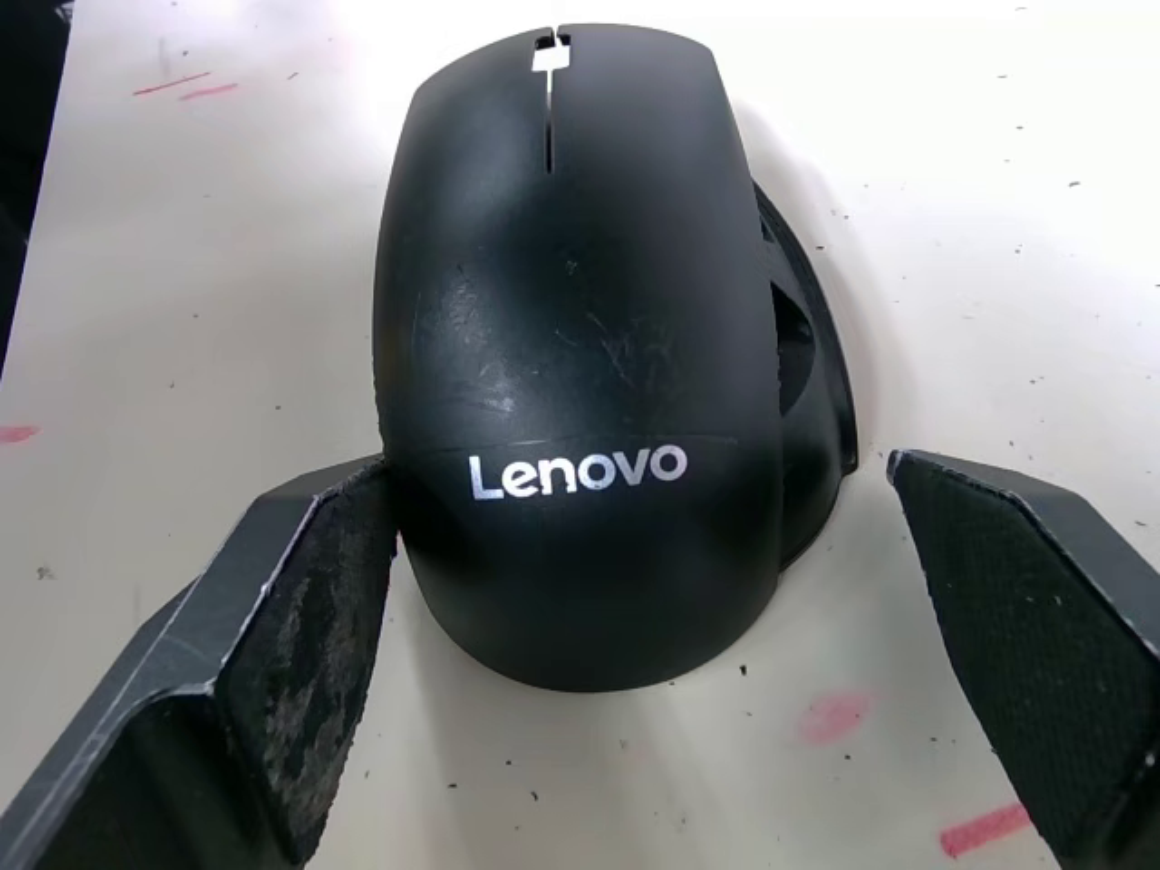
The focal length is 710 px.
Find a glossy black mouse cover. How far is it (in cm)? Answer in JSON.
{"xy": [589, 289], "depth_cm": 9.3}
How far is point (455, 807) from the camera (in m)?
0.089
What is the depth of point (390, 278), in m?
0.109
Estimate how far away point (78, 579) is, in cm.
11.4
